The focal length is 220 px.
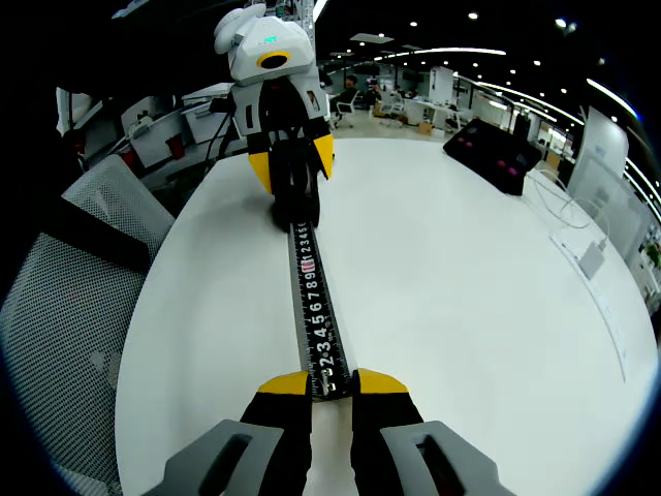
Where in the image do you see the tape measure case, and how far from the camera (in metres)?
[294,202], 0.208 metres

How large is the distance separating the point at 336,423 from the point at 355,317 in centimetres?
7.5

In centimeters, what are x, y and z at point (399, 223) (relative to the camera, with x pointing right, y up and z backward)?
(7.3, 4.4, -23.0)

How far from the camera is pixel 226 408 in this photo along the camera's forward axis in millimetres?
106

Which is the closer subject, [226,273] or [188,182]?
[226,273]

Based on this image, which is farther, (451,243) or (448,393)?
(451,243)

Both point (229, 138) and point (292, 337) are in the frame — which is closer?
point (292, 337)

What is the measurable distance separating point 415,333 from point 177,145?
52.46 inches

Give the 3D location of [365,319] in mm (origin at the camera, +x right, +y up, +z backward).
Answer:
(23, -40, -152)

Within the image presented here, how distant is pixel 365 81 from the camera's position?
12.355ft

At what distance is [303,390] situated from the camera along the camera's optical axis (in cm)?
8.0

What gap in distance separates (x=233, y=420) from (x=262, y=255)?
146mm

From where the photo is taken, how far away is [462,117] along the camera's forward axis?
325.6cm

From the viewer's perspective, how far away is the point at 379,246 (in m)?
0.205

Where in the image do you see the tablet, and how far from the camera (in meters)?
[495,154], 0.335 meters

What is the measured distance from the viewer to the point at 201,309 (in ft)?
0.522

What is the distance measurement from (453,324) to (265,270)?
16.3cm

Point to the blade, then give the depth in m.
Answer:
(315, 311), 0.149 m

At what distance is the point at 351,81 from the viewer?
3289 millimetres

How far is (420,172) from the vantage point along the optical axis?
337mm

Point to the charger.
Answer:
(591,259)
